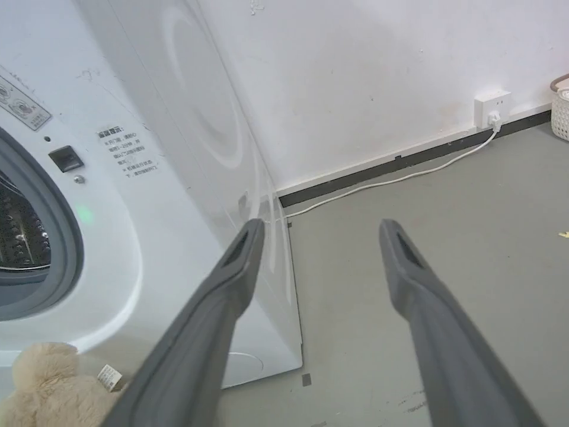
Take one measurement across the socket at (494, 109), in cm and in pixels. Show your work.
Real span ≈ 10.5 cm
Edges: (474, 109), (510, 109)
Span in the image = 510 − 474 = 36 px
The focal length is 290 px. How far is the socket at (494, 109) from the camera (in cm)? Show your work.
Depth = focal length × real span ÷ span in the image = 290 × 10.5 ÷ 36 = 84.6 cm
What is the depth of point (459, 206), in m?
0.74
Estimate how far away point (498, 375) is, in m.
0.06
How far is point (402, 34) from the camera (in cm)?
71.9
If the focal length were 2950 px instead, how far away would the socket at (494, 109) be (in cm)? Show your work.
Depth = focal length × real span ÷ span in the image = 2950 × 10.5 ÷ 36 = 860.4 cm
